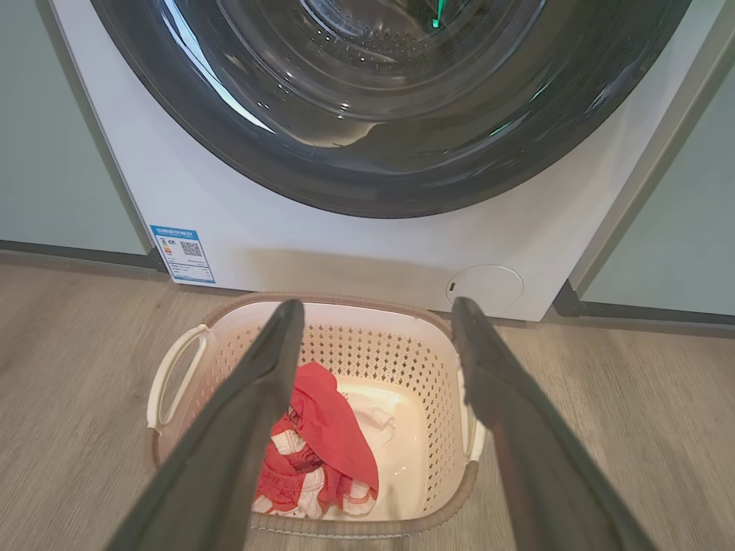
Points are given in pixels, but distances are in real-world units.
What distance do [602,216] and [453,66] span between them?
9.83 inches

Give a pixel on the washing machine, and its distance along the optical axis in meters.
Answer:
[330,246], 0.519 meters

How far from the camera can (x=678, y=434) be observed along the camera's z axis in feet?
1.624

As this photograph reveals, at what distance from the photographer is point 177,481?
58 millimetres

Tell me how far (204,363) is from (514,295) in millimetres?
416

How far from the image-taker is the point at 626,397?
53.4cm

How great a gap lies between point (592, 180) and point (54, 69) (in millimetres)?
582

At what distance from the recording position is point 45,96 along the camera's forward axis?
0.412m

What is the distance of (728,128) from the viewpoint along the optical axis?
0.341 metres

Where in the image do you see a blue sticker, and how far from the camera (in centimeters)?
(183,253), 56.7 centimeters

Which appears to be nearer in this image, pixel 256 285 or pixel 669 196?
pixel 669 196

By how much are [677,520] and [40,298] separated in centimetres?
96.7

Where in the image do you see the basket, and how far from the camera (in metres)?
[400, 360], 0.489 metres

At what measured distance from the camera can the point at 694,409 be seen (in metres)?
0.522

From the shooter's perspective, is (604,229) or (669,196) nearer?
(669,196)

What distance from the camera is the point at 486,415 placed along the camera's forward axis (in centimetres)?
8.0

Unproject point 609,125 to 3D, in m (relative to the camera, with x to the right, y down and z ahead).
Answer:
(0.238, -0.148, 0.350)

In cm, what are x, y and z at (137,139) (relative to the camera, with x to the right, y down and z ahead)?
(-26.1, -15.5, 43.5)

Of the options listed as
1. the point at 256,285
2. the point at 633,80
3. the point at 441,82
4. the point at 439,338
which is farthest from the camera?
the point at 256,285

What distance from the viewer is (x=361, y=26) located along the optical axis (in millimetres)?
342
